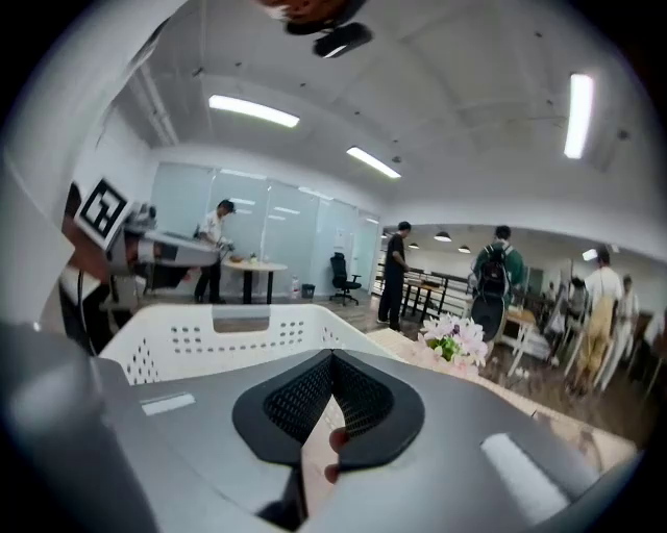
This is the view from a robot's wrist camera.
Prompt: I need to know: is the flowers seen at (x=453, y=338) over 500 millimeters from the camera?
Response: Nope.

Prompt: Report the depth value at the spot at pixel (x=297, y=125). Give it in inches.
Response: The spot at pixel (x=297, y=125) sits about 92.9 inches away.

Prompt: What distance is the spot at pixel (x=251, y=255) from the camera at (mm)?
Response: I'd estimate 2351 millimeters.

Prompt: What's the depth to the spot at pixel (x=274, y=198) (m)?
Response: About 2.669 meters.

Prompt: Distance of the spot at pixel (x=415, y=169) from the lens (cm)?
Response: About 316.1 centimeters from the camera.

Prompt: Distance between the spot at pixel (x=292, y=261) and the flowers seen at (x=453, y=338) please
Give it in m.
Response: Around 3.008 meters.

